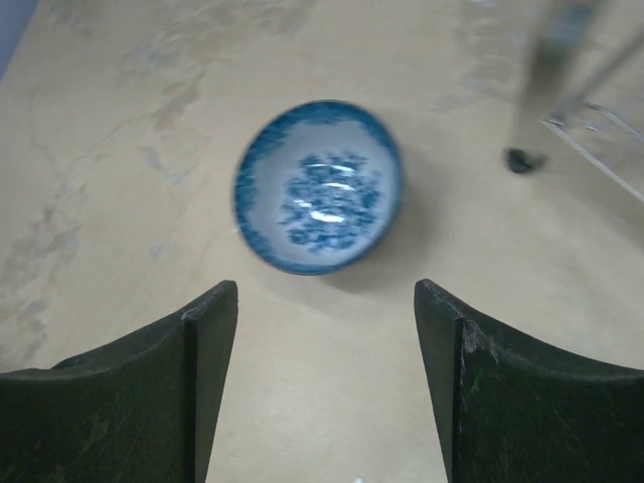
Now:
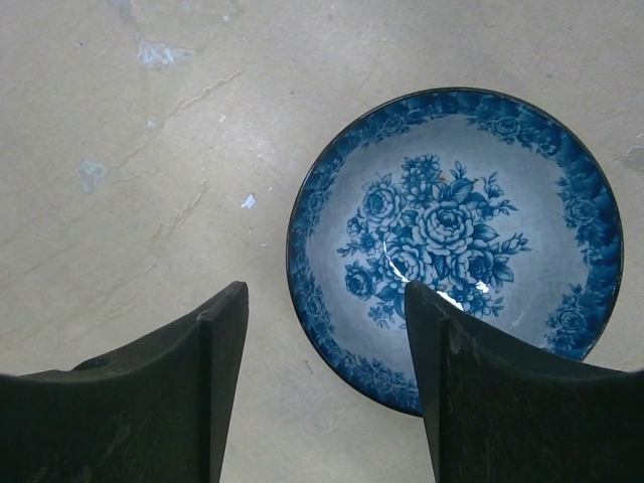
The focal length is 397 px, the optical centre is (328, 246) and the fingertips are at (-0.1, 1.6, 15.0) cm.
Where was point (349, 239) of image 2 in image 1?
[285, 216]
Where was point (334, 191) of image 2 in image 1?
[259, 187]
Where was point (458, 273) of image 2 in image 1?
[357, 210]
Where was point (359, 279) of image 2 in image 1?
[298, 235]
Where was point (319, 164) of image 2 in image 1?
[239, 171]
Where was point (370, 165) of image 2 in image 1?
[279, 170]
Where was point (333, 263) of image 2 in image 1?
[277, 229]
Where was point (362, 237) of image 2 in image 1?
[293, 213]
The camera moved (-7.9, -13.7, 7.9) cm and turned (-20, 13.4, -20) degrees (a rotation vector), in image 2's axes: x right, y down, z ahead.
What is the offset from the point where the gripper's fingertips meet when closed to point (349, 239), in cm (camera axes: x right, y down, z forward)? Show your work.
Same point in image 1: (285, 216)
Lens distortion: small
Corrected for the turn = (285, 216) rotated by (20, -13.4, 20) degrees = (220, 29)
Disparity in y = 29 - 239 = -210 px
Pixels from centre = 29 - 246 = -217 px
Depth = (focal length * move down - pixels from centre * move ahead) / disparity = (397 * (-13.7) - (-217) * 7.9) / (-210) = (-5438.9 - (-1714.3)) / (-210) = -3724.6 / (-210) = 17.7 cm
Right of the camera = (x - centre x) * depth / focal length = (349 - 328) * 17.7 / 397 = 0.9 cm
Down from the camera = (y - centre y) * depth / focal length = (239 - 246) * 17.7 / 397 = -0.3 cm
Offset = (right, down, depth) - fingertips = (0.9, -0.3, 17.7) - (-0.1, 1.6, 15.0) = (1.0, -1.9, 2.7) cm
Between the fingers? no
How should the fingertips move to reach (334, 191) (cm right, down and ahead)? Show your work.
Same point in image 1: (259, 187)
Lens distortion: small
Corrected for the turn = (259, 187) rotated by (20, -13.4, 20) degrees = (199, -21)
Disparity in y = -21 - 191 = -212 px
Pixels from centre = -21 - 246 = -267 px
Depth = (focal length * move down - pixels from centre * move ahead) / disparity = (397 * (-13.7) - (-267) * 7.9) / (-212) = (-5438.9 - (-2109.3)) / (-212) = -3329.6 / (-212) = 15.7 cm
Right of the camera = (x - centre x) * depth / focal length = (334 - 328) * 15.7 / 397 = 0.2 cm
Down from the camera = (y - centre y) * depth / focal length = (191 - 246) * 15.7 / 397 = -2.2 cm
Offset = (right, down, depth) - fingertips = (0.2, -2.2, 15.7) - (-0.1, 1.6, 15.0) = (0.3, -3.8, 0.7) cm
Between the fingers? no
